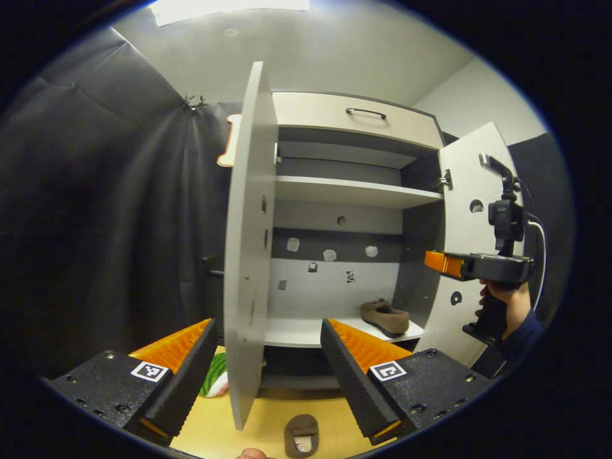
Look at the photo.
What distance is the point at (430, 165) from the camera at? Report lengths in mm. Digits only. 546
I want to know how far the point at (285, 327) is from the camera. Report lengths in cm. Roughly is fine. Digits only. 55
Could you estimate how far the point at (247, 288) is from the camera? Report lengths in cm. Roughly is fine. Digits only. 23
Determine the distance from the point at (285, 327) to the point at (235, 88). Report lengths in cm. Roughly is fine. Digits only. 156
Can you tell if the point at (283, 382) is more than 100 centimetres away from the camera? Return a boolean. False
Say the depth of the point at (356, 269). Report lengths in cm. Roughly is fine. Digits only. 77
